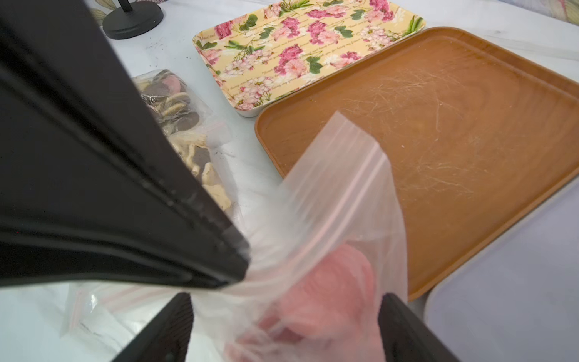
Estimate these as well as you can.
camera distance: the point at <257, 69> less than the point at <508, 295>?
(A) Yes
(B) No
=> B
What's the depth of the point at <338, 20> in this frame?
(A) 27 cm
(B) 18 cm
(C) 40 cm
(D) 60 cm
=> C
Could you tell me how far apart the point at <573, 237> and the point at <338, 20> really are?
(A) 13 cm
(B) 62 cm
(C) 22 cm
(D) 37 cm
=> D
Check if the point at <493, 248> is closer to camera than the point at <405, 53>.
(A) Yes
(B) No
=> A
I'd like the distance from the camera to the point at <509, 55>.
(A) 62 cm
(B) 30 cm
(C) 129 cm
=> B
What's the distance to the point at <573, 237> from the camera position?
(A) 12 cm
(B) 20 cm
(C) 31 cm
=> B
